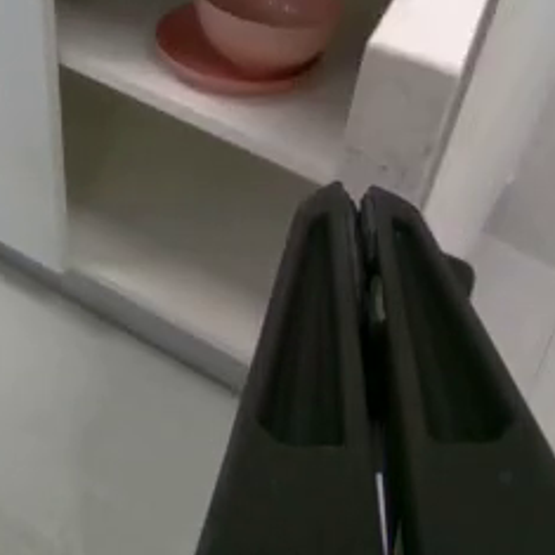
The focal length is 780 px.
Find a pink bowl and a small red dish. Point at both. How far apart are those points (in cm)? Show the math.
Pink bowl: pixel (256, 38), depth: about 70.9 cm
Small red dish: pixel (190, 53), depth: about 74.8 cm
Offset across the image: about 6.7 cm
Depth offset = 74.8 - 70.9 = 3.9 cm
Straight-line distance = sqrt(offset across the image^2 + depth offset^2) = sqrt(6.7^2 + 3.9^2) = 7.8 cm
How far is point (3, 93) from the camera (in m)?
0.79
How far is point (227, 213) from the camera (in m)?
1.00
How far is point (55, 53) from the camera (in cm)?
74.0
